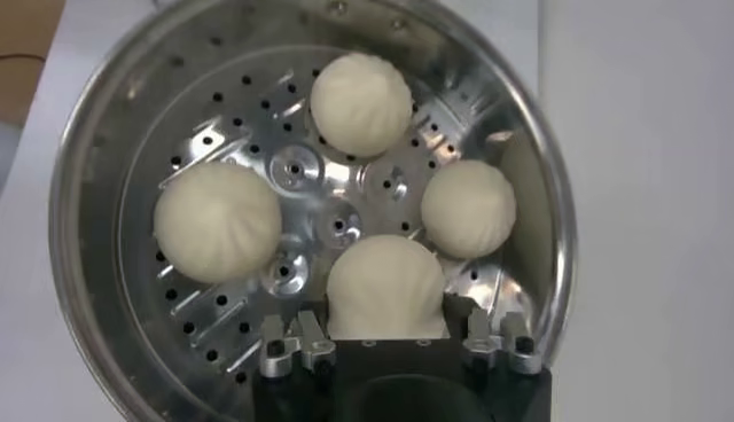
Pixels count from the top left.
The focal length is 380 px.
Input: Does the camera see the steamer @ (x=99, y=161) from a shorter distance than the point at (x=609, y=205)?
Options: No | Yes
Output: Yes
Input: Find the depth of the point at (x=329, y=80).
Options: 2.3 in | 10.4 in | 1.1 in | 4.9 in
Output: 10.4 in
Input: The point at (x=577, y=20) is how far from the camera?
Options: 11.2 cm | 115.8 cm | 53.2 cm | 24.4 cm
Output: 53.2 cm
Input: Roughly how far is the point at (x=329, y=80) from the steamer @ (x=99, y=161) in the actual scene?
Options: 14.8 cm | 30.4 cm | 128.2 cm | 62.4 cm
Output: 14.8 cm
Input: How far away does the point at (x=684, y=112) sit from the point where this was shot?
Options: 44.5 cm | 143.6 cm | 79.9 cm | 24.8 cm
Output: 44.5 cm
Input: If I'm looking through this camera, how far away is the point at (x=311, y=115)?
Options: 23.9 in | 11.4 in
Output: 11.4 in
